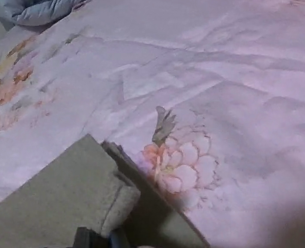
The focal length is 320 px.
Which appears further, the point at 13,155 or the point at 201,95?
the point at 13,155

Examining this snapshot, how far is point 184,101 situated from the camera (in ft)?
0.873

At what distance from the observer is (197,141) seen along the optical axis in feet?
0.757

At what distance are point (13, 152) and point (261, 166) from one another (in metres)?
0.274

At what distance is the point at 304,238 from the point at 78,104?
274 mm

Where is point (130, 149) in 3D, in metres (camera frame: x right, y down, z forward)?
(-0.017, 0.020, 0.257)

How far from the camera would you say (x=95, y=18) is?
612mm

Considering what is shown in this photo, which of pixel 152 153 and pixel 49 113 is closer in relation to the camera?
pixel 152 153

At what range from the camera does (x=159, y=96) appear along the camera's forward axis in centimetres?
28.9

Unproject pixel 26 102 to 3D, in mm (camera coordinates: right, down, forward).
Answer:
(-187, -35, 453)

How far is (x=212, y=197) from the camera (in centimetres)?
19.9

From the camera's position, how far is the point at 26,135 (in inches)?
14.18

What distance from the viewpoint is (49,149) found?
30.9cm

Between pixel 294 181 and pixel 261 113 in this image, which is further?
pixel 261 113

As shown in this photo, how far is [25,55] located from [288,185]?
0.652 meters

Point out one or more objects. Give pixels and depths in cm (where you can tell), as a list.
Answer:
- pants (64, 193)
- sheet (278, 82): 23.5 cm

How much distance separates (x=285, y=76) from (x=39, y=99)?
0.330 meters

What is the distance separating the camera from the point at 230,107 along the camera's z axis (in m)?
0.239
